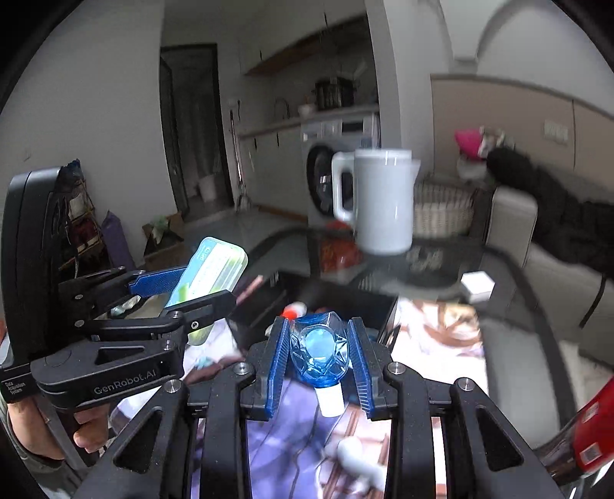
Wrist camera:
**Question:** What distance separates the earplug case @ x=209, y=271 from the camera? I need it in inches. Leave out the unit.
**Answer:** 5.5

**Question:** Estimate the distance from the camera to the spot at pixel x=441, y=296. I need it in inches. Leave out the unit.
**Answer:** 14.3

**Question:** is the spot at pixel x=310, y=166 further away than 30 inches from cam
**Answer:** yes

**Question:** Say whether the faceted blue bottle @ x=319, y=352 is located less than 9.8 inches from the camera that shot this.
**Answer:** yes

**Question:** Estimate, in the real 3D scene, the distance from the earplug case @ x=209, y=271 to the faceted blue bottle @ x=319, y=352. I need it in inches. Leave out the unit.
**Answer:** 3.4

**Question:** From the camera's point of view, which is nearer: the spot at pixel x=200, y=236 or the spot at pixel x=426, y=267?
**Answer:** spot at pixel x=426, y=267

